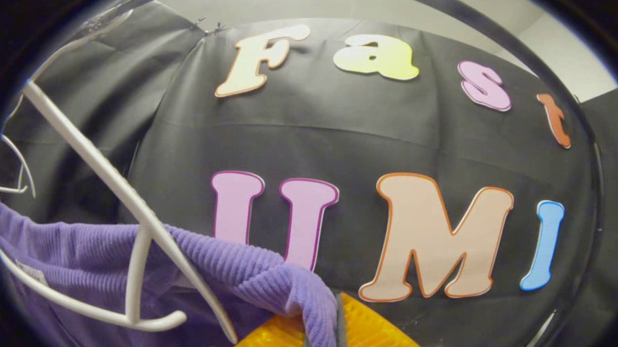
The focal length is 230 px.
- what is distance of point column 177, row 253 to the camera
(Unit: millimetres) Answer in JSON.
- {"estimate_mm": 102}
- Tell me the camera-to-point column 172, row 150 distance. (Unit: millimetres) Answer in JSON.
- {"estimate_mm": 580}
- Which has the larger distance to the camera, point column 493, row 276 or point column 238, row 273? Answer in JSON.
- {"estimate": "point column 493, row 276"}
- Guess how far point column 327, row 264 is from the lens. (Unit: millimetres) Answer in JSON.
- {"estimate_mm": 433}
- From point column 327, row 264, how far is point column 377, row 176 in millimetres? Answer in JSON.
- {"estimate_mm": 242}
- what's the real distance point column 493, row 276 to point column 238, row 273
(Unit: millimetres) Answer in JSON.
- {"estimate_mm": 589}
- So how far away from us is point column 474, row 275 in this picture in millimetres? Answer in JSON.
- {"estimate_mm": 356}
